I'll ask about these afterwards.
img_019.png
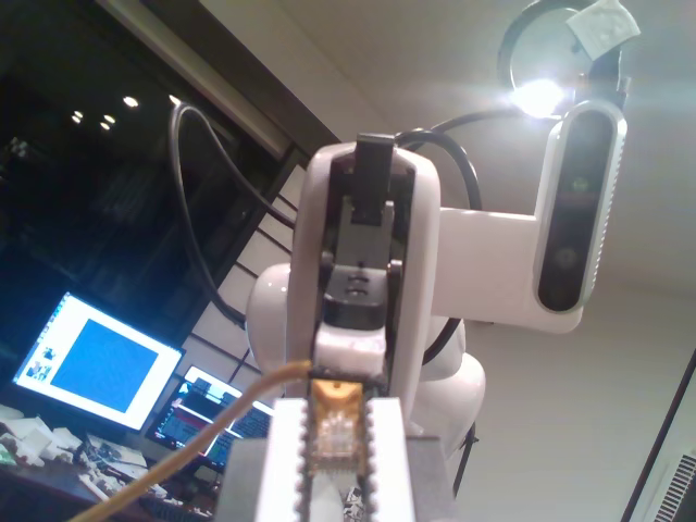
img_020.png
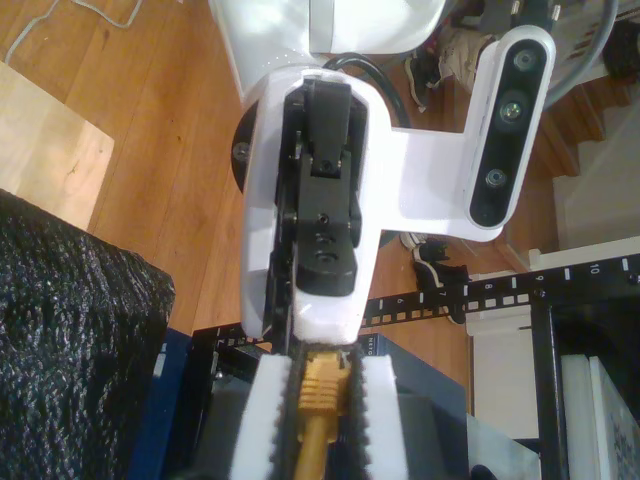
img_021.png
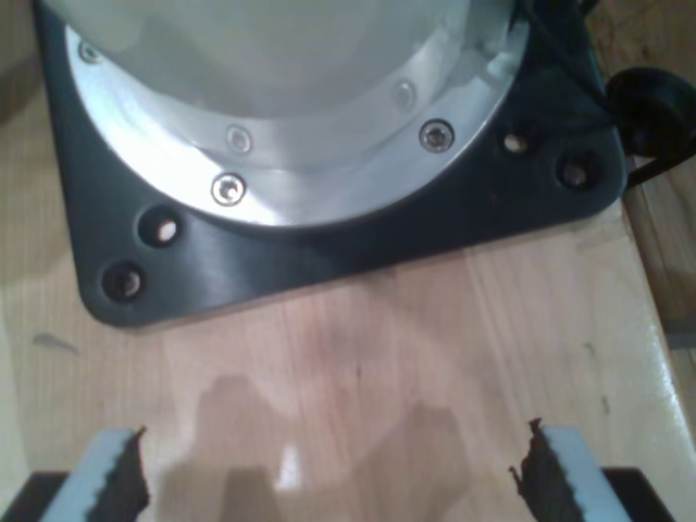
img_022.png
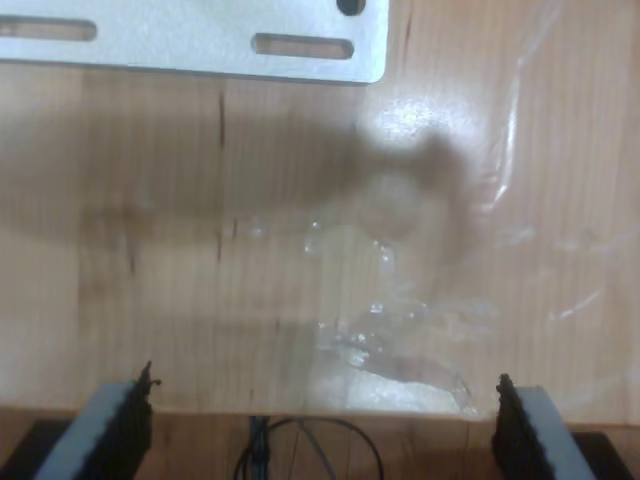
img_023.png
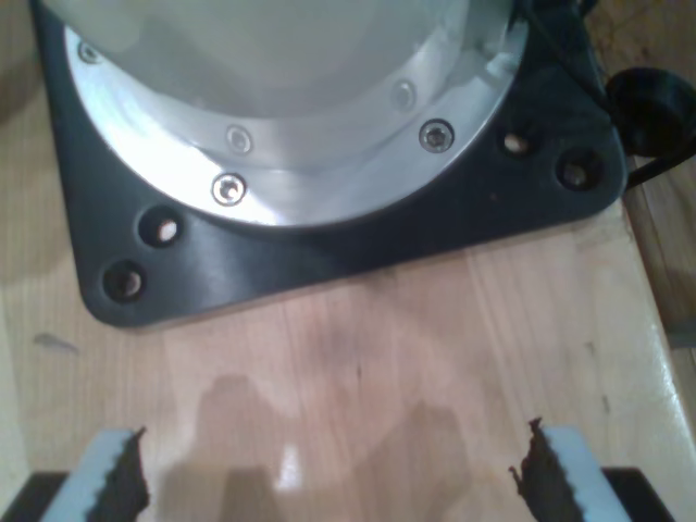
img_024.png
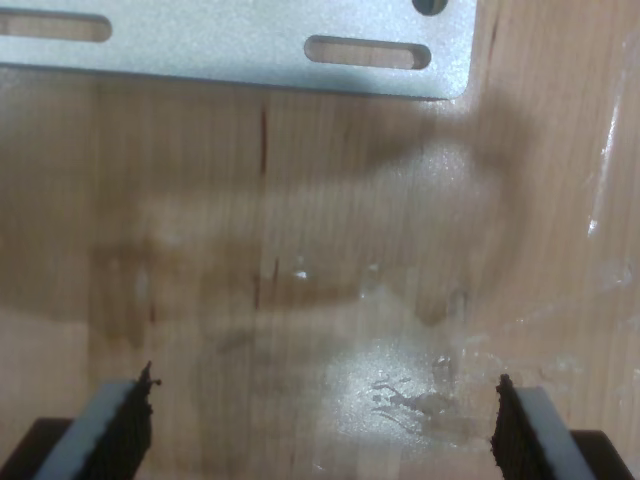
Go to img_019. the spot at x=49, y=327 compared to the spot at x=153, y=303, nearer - the spot at x=49, y=327
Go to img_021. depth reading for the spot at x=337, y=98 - 0.14 m
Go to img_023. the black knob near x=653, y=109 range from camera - 0.17 m
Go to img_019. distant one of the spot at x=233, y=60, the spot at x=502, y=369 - the spot at x=502, y=369
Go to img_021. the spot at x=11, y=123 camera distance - 0.19 m
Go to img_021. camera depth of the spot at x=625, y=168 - 0.17 m
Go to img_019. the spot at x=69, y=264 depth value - 2.81 m
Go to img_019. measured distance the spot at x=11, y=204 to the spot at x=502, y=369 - 2.45 m
